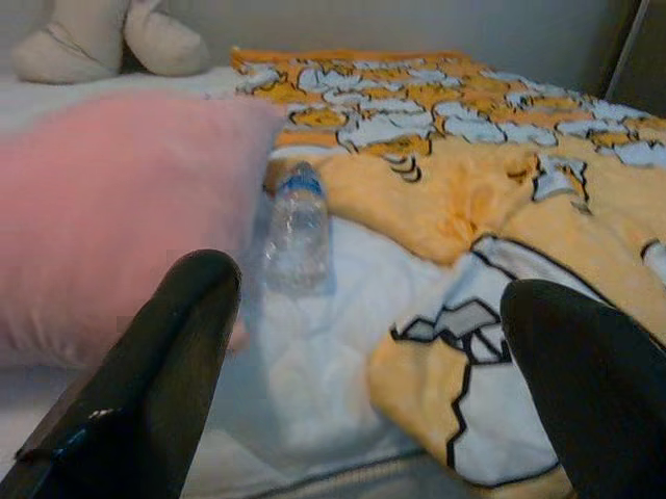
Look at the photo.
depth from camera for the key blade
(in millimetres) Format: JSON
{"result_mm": null}
Find how much deeper pixel x=150, y=19 is than the bottle at x=297, y=222 in this image. (in millimetres) Format: JSON
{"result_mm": 646}
